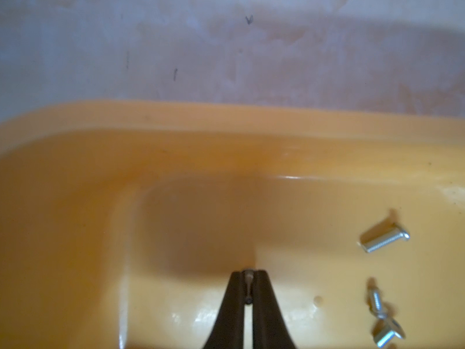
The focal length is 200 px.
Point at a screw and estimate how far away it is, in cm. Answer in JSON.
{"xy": [398, 233], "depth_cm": 10.6}
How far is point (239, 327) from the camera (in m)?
0.063
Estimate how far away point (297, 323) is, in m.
0.109
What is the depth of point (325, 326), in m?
0.110
